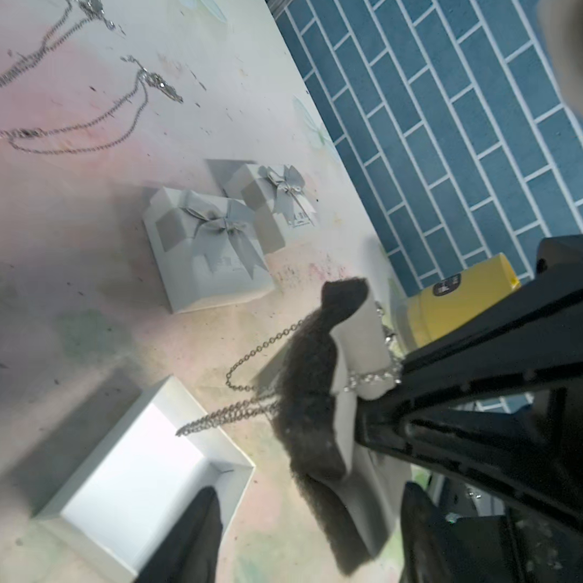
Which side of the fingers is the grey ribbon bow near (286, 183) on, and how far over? Estimate: 2.1 centimeters to the left.
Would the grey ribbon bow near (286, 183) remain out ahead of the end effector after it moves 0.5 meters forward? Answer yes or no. no
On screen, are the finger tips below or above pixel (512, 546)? The finger tips appear above pixel (512, 546) in the frame.
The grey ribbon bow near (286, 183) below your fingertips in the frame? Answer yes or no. No.
